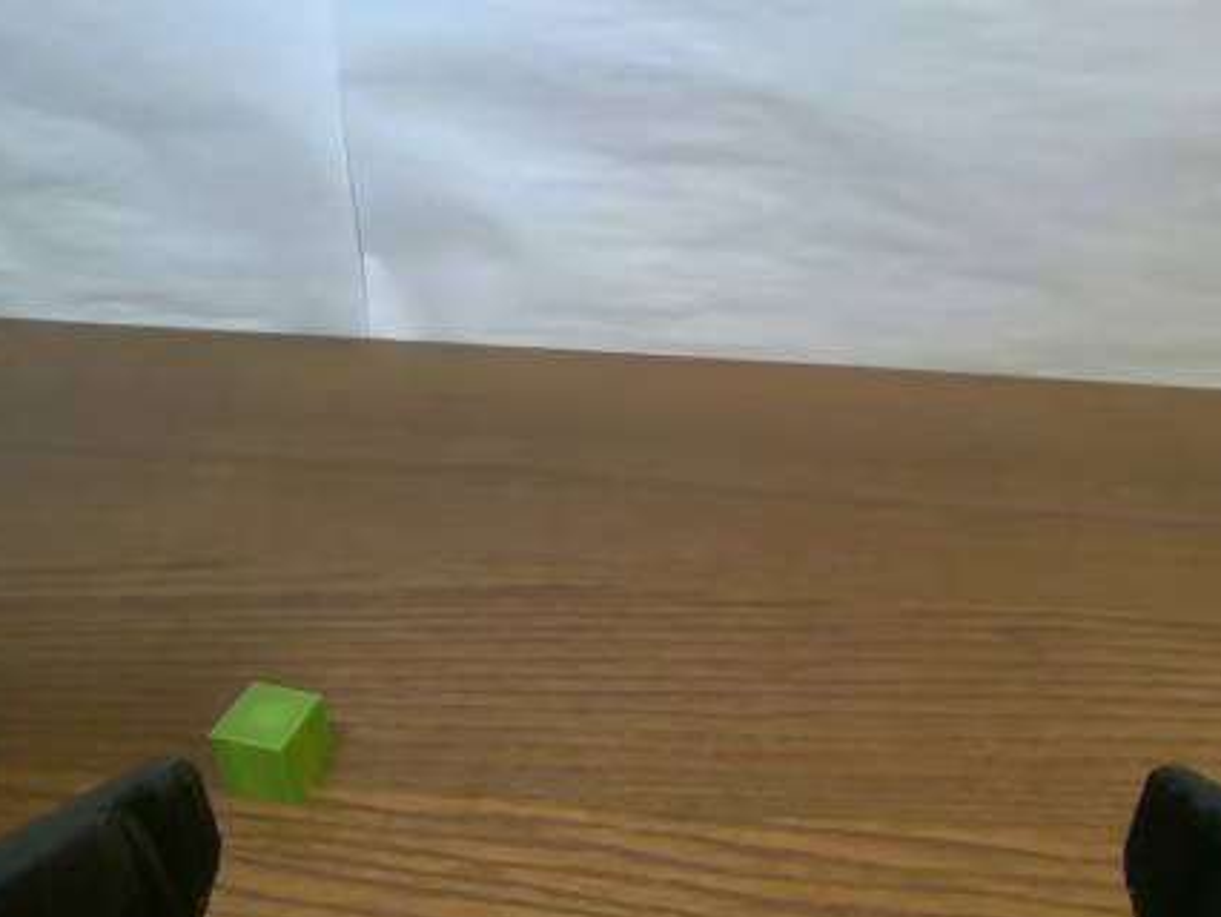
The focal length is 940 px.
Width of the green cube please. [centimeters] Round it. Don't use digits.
four centimetres
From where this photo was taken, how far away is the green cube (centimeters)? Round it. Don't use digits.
thirty centimetres
